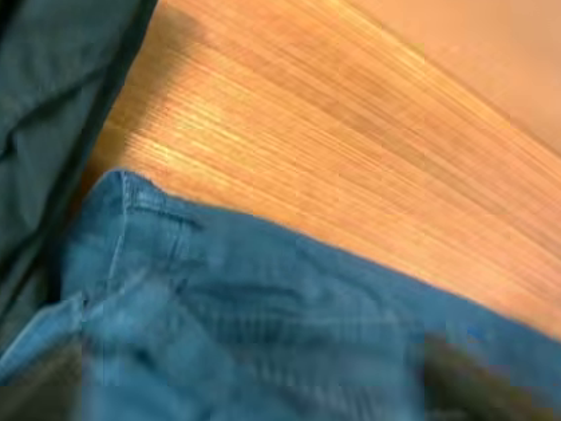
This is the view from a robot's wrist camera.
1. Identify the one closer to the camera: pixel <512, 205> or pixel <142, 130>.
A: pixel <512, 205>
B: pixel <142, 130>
B
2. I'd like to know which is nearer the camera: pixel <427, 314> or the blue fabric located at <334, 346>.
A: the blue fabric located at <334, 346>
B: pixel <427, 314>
A
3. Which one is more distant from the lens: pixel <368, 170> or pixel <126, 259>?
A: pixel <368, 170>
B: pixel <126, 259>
A
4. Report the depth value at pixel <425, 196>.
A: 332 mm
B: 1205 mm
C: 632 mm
A
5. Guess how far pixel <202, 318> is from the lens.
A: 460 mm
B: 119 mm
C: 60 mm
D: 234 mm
D
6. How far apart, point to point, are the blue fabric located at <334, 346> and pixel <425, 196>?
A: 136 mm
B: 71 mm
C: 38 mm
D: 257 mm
A
